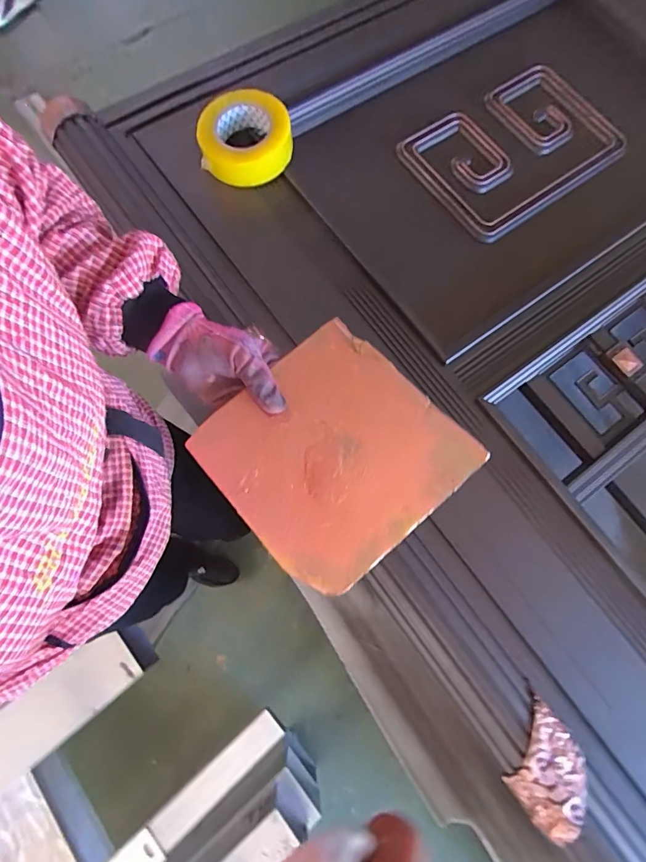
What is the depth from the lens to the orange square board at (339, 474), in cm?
35.7
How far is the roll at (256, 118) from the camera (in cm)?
62.8
